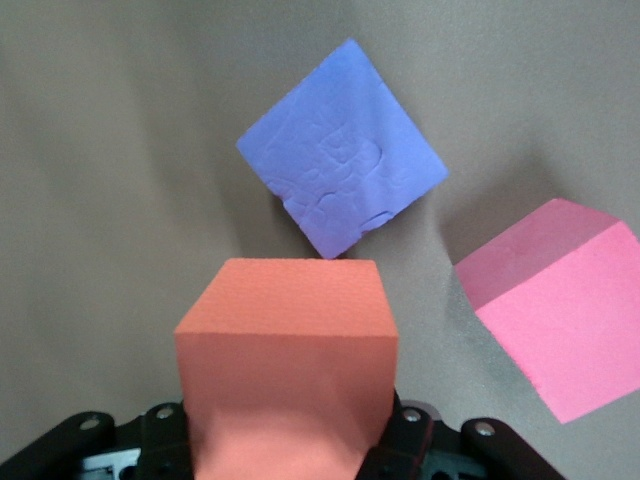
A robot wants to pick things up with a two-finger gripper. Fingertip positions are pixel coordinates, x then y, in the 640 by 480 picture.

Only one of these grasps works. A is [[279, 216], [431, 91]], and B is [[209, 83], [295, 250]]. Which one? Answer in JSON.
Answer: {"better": "A", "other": "slips"}

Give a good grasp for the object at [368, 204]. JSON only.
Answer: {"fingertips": [[280, 208], [425, 95]]}

